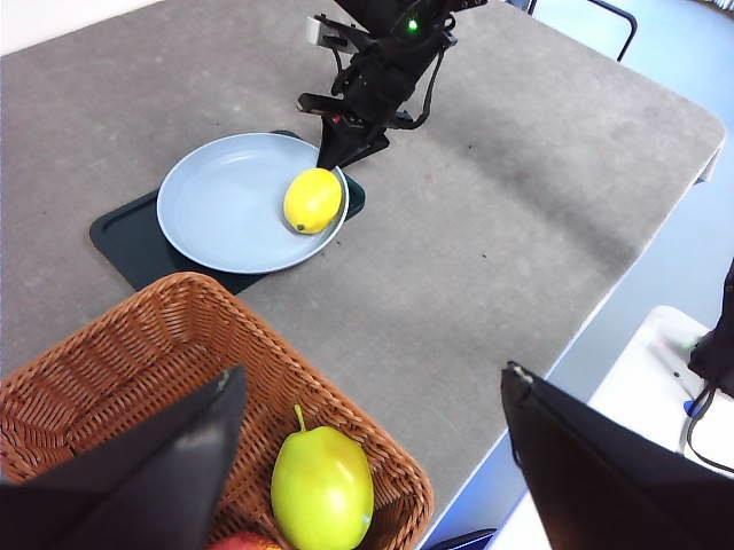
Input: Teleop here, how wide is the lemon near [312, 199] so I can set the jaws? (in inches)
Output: 2.2 inches.
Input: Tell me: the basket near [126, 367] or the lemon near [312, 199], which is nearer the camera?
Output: The basket.
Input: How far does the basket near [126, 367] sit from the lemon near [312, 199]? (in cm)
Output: 23.7 centimeters.
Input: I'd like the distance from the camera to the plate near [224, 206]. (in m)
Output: 0.588 meters.
